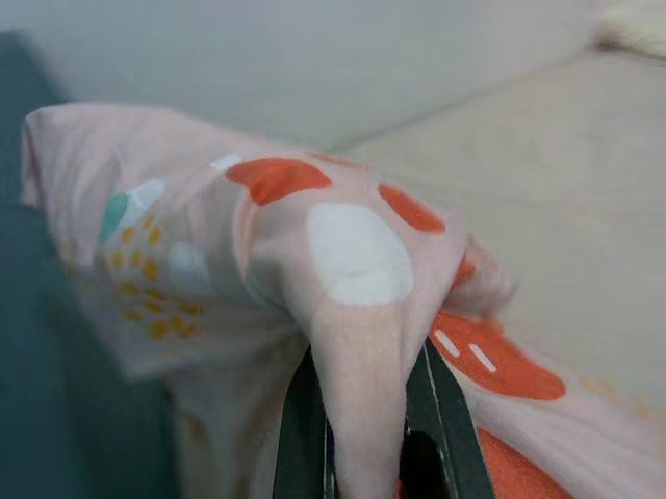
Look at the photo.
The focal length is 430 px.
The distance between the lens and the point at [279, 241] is 82 millimeters.
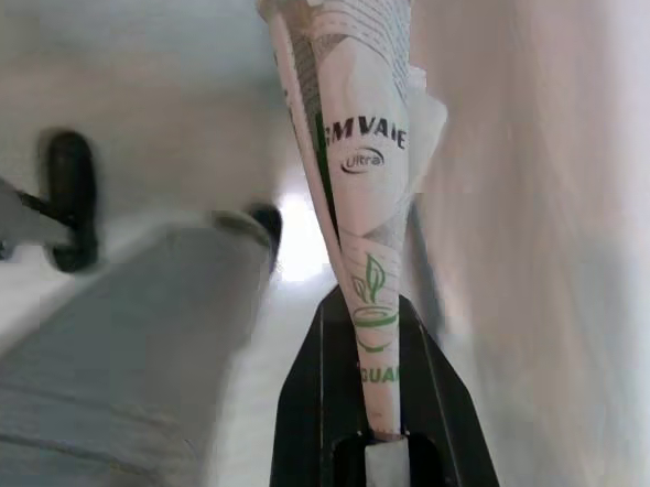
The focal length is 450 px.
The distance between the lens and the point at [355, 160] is 70 millimeters.
